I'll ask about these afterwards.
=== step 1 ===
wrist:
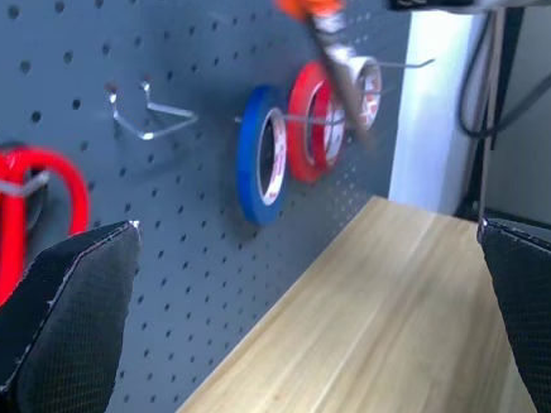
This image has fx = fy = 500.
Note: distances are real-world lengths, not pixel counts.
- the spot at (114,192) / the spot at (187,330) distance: 16.0 cm
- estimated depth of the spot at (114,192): 28.4 cm
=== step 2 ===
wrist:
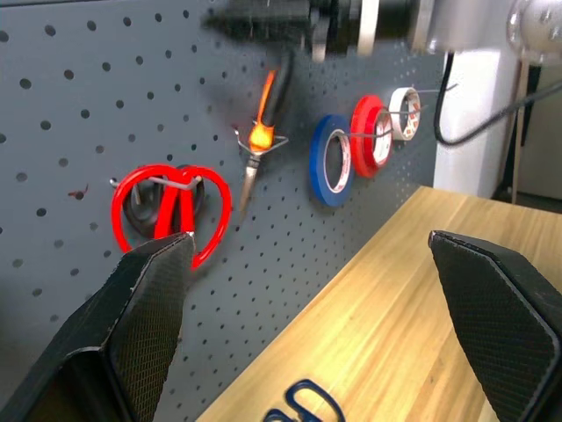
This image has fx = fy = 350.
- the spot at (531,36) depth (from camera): 21.7 cm
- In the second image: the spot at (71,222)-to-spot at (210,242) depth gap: 6.8 cm
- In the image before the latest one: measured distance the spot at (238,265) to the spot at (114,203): 17.9 cm
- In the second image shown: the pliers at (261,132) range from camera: 30.3 cm
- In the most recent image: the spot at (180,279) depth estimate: 9.2 cm
